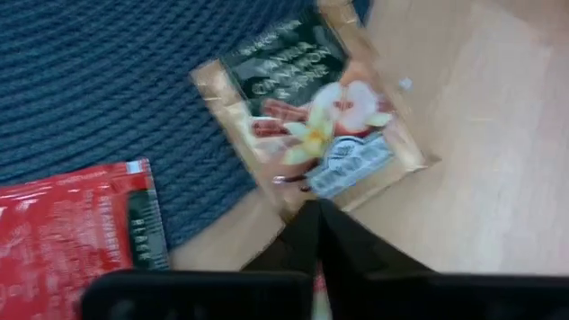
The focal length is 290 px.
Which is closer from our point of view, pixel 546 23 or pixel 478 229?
pixel 478 229

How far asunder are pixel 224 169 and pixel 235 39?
0.169ft

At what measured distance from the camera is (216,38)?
113 mm

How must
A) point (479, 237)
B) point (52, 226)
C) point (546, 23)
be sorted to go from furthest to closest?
point (546, 23) → point (479, 237) → point (52, 226)

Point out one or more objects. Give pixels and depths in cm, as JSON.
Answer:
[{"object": "tan packet", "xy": [310, 134], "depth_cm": 10.3}, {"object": "red packet", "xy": [77, 223], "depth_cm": 9.0}]

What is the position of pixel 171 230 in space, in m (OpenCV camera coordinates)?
(-0.038, 0.024, 0.097)

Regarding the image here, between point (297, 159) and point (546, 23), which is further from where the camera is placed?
point (546, 23)

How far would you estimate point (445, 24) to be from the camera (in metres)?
0.13

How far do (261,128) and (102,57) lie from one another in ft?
0.21

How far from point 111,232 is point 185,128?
4.2cm

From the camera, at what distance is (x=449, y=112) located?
12.0 centimetres

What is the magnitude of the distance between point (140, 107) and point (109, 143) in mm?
16

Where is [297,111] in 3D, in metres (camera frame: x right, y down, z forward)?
(0.004, -0.017, 0.103)

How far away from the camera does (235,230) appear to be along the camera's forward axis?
0.10 m

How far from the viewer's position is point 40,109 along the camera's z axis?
10.0 centimetres

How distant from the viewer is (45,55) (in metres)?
0.10

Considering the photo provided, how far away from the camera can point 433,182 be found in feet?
0.37

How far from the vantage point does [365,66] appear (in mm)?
110
